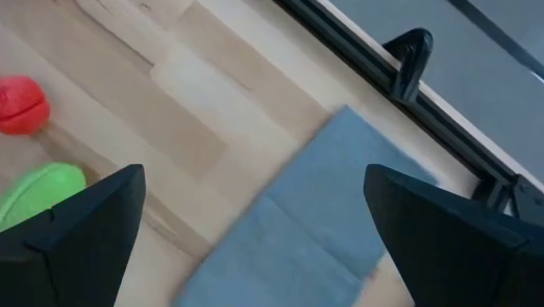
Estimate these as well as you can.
Quick one, camera's view: which side of the lime-green fruit @ (48, 185) is closer to the gripper, right or left? right
From the wrist camera's view, which side of the lime-green fruit @ (48, 185) faces toward the gripper: left or right? right
